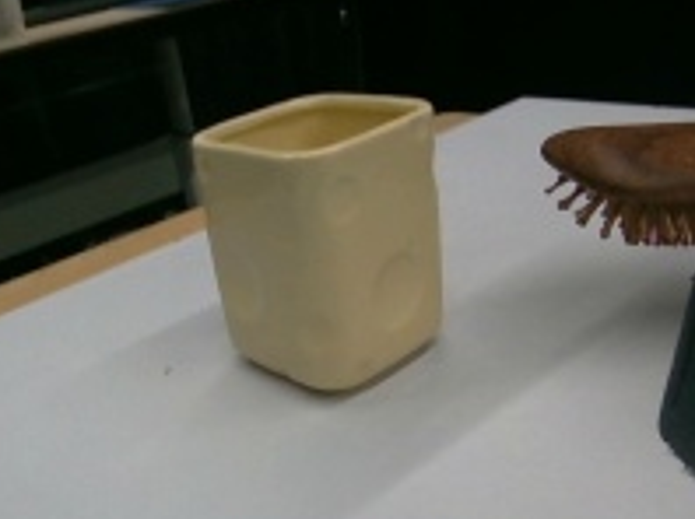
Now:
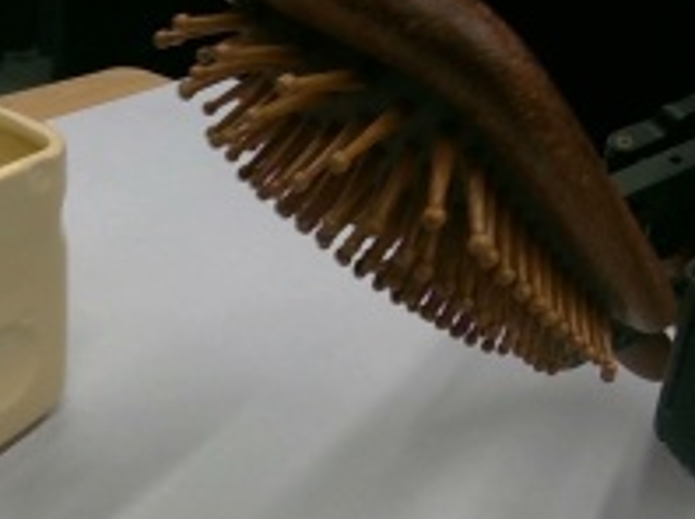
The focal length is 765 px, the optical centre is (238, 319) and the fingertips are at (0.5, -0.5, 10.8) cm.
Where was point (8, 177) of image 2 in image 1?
[396, 128]
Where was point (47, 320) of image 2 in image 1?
[427, 252]
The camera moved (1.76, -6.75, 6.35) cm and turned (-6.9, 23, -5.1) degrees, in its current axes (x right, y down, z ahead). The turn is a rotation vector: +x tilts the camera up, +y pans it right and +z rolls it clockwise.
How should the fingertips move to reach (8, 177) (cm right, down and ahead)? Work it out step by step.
Match in image 1: (396, 128)
Lens distortion: small
Corrected for the turn = (396, 128) rotated by (6.9, -23, 5.1) degrees = (106, 29)
Shift in y = 29 - 177 = -148 px
Pixels from centre = 29 - 319 = -290 px
Depth = (focal length · move down - pixels from centre · move ahead) / shift = (765 · (-6.75) - (-290) · 6.35) / (-148) = (-5163.75 - (-1841.5)) / (-148) = -3322.25 / (-148) = 22.4 cm
Right of the camera = (x - centre x) · depth / focal length = (8 - 238) · 22.4 / 765 = -6.7 cm
Down from the camera = (y - centre y) · depth / focal length = (177 - 319) · 22.4 / 765 = -4.2 cm
Offset = (right, down, depth) - fingertips = (-6.7, -4.2, 22.4) - (0.5, -0.5, 10.8) = (-7.2, -3.7, 11.6) cm
If I closed now, would that point be between the fingertips? no
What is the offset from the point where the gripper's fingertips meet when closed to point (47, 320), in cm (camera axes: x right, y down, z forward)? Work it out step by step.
Match in image 1: (427, 252)
Lens distortion: small
Corrected for the turn = (427, 252) rotated by (6.9, -23, 5.1) degrees = (125, 162)
Shift in y = 162 - 320 = -158 px
Pixels from centre = 162 - 319 = -157 px
Depth = (focal length · move down - pixels from centre · move ahead) / shift = (765 · (-6.75) - (-157) · 6.35) / (-158) = (-5163.75 - (-996.95)) / (-158) = -4166.8 / (-158) = 26.4 cm
Right of the camera = (x - centre x) · depth / focal length = (47 - 238) · 26.4 / 765 = -6.6 cm
Down from the camera = (y - centre y) · depth / focal length = (320 - 319) · 26.4 / 765 = 0.0 cm
Offset = (right, down, depth) - fingertips = (-6.6, 0.0, 26.4) - (0.5, -0.5, 10.8) = (-7.1, 0.5, 15.6) cm
If I closed now, would that point be between the fingertips? no
